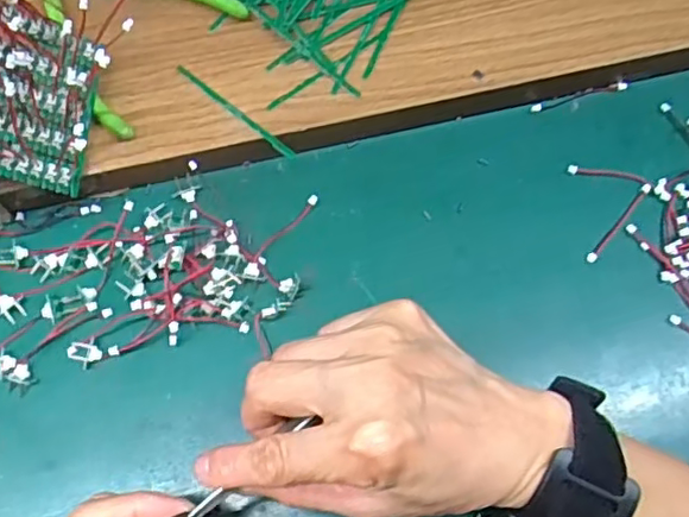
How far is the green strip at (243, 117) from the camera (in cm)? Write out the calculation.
Opposite edges: (179, 66), (292, 157)
Physical size ≈ 8.0 cm
Size in pixels = sqrt((292 - 179)^2 + (157 - 66)^2) = 145 px
Focal length ≈ 710 px
Distance from the camera = focal length * physical size / size in pixels = 710 * 8.0 / 145 = 39.2 cm
